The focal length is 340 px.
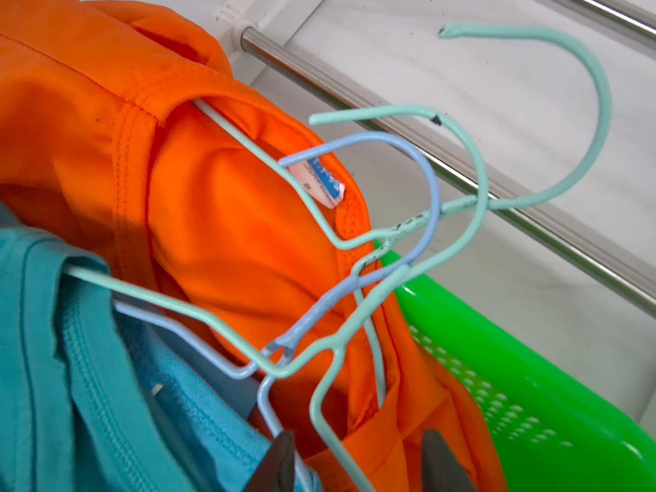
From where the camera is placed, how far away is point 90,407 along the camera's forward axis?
0.400 ft

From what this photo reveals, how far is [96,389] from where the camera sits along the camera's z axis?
0.123 m

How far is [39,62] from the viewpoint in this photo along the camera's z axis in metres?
0.148

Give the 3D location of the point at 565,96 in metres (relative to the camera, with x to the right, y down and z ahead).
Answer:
(0.179, -0.104, 0.246)

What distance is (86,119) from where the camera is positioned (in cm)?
14.4

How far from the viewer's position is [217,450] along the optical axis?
0.125 meters

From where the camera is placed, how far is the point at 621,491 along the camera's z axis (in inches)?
4.49

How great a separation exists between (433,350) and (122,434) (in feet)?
0.388

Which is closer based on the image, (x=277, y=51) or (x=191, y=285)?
(x=191, y=285)

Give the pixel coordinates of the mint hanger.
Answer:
[371,114]

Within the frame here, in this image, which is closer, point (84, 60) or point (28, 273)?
point (28, 273)

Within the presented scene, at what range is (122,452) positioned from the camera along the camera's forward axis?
4.69 inches

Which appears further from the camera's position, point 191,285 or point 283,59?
point 283,59

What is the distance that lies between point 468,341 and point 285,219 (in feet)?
0.282

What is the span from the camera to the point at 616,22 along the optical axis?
0.748 feet

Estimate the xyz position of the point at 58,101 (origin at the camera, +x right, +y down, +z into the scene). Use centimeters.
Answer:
(-10.5, -5.2, 14.7)

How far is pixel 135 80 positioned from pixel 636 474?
224 mm

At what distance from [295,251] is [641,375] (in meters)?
0.224
